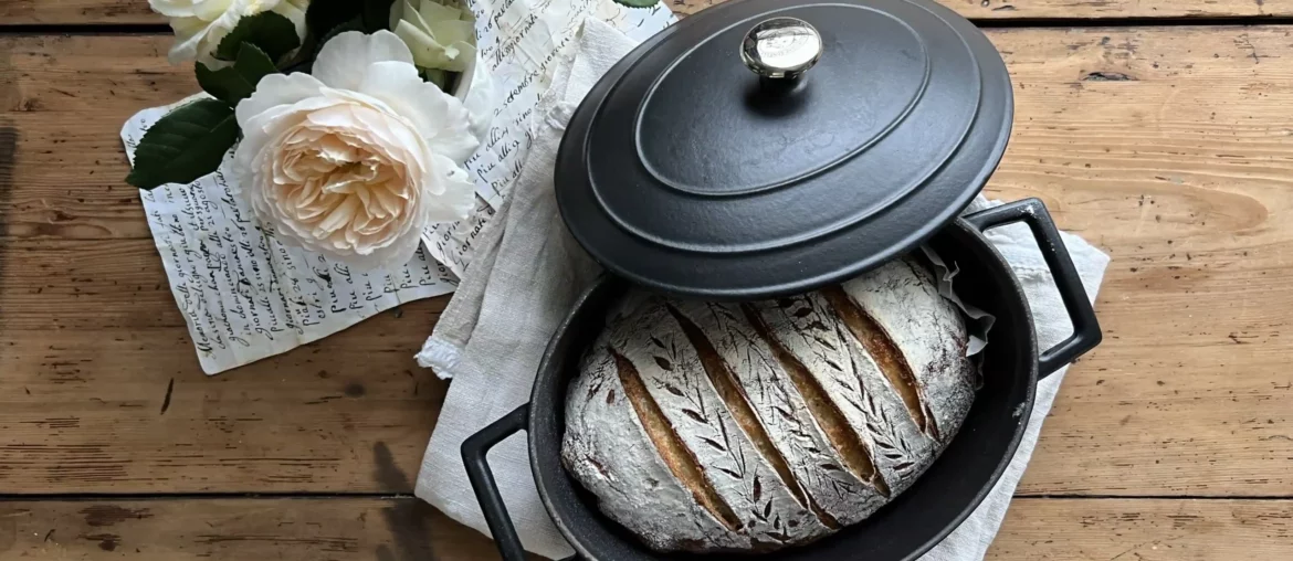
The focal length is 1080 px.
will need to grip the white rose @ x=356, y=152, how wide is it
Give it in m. 0.102
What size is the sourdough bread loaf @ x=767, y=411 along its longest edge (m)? 0.228
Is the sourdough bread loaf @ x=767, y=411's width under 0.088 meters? no
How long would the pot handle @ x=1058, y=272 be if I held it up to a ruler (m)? 0.090
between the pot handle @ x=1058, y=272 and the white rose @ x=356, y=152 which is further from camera pot handle
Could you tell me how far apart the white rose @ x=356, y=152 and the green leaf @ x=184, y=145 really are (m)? 0.102
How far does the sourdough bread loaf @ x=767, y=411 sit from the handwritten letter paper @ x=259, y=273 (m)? 0.354
